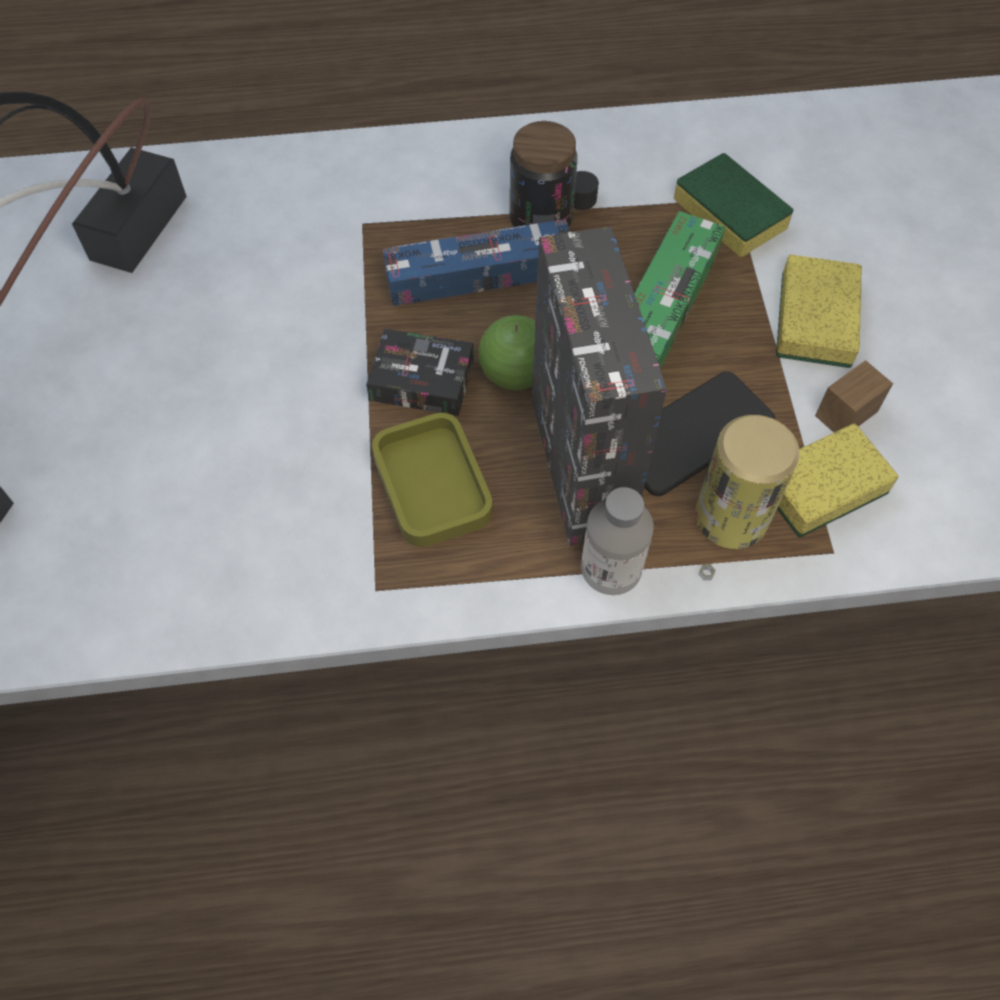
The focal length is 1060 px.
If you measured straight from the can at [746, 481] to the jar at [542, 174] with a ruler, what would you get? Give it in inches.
15.9
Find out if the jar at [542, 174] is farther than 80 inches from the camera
No
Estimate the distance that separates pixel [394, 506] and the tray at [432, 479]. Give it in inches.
2.1
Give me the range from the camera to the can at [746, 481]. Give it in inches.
33.2
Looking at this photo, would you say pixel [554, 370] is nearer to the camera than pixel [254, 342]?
Yes
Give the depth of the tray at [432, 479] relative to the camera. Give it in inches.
38.4
